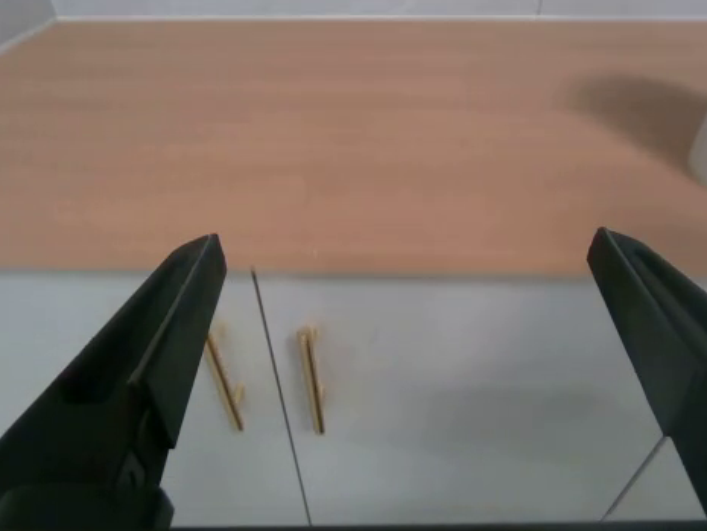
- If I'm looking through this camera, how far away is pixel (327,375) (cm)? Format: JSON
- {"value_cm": 44.0}
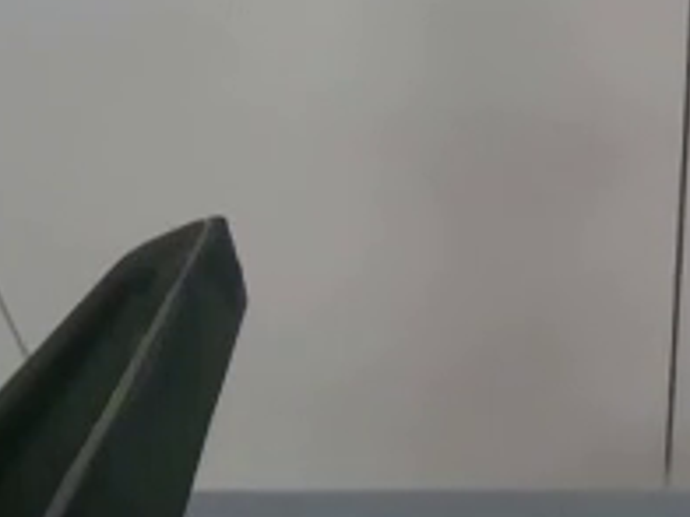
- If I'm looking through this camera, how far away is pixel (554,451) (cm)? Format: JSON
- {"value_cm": 75.8}
